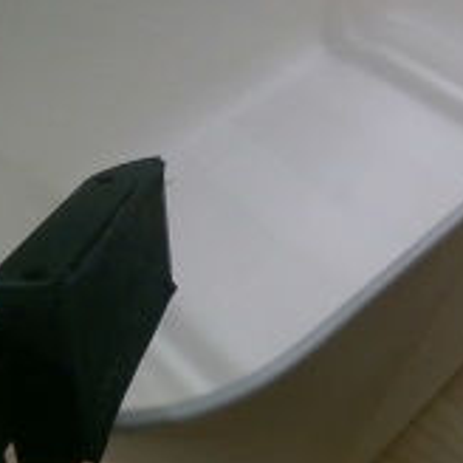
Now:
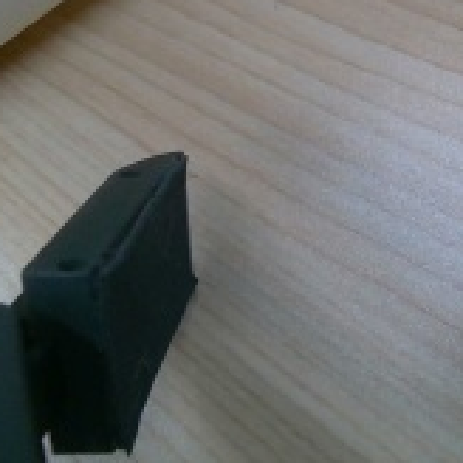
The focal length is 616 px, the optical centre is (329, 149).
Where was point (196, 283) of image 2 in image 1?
on the gripper
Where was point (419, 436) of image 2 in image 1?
out of view
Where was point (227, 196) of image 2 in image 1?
out of view
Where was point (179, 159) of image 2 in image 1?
on the gripper
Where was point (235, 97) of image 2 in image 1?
out of view
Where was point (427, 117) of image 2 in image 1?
out of view
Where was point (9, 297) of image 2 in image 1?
on the gripper
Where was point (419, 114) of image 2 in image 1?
out of view
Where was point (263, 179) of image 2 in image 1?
out of view
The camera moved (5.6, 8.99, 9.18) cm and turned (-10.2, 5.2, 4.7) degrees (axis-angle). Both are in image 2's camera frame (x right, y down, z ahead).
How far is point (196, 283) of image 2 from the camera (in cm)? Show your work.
Same point in image 1: it moves with the camera, so can't triangulate
Depth ~ 10.6 cm
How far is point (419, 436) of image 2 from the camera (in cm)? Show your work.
Same point in image 1: out of view, so can't triangulate
Depth ~ 9.4 cm
